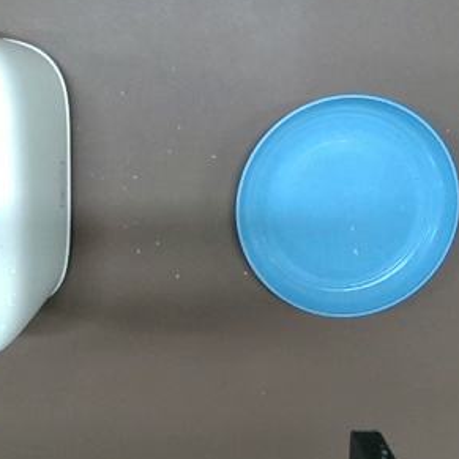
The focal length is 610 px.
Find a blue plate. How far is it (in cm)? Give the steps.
Position in the image: (350, 190)
Edges: (237, 205), (458, 205)
Size in the image = 458 − 237 = 221 px
True size ≈ 19.7 cm
Distance = focal length × true size / size in the image = 610 × 19.7 / 221 = 54.4 cm
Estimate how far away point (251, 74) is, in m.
0.538
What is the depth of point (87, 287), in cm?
56.9
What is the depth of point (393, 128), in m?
0.536
